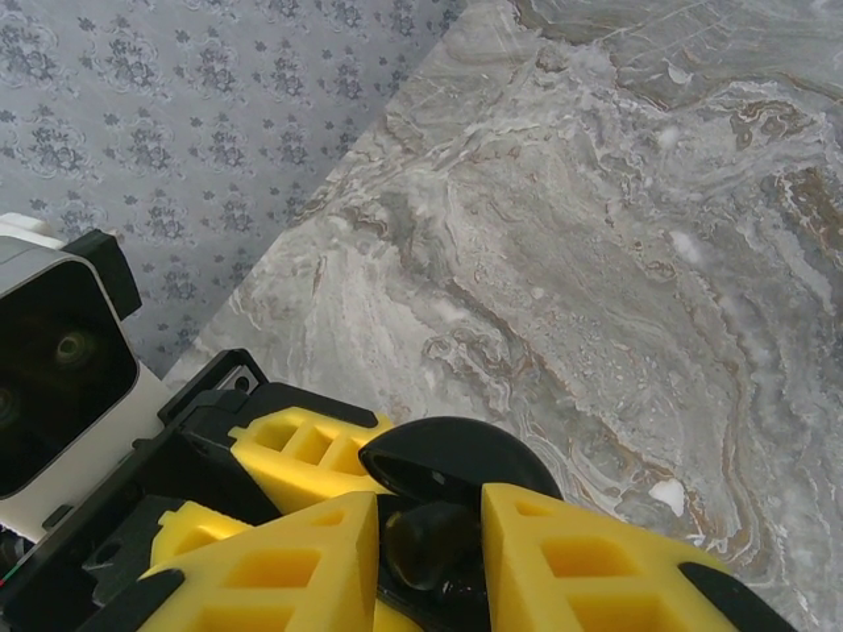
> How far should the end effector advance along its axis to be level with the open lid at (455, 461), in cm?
1.0 cm
